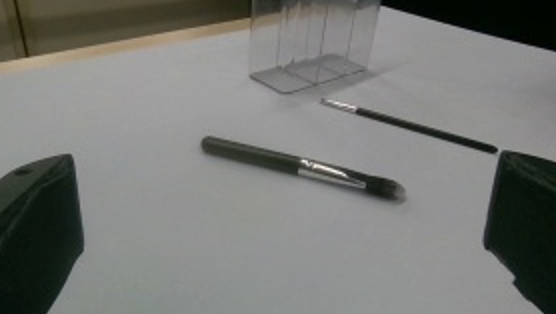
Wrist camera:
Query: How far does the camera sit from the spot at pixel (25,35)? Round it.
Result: 54 inches
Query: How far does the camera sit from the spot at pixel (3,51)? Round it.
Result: 52 inches
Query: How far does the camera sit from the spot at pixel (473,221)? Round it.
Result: 11 inches
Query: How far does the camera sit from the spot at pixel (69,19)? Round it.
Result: 57 inches
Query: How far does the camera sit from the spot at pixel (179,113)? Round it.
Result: 14 inches
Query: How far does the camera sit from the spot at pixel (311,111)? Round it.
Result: 15 inches
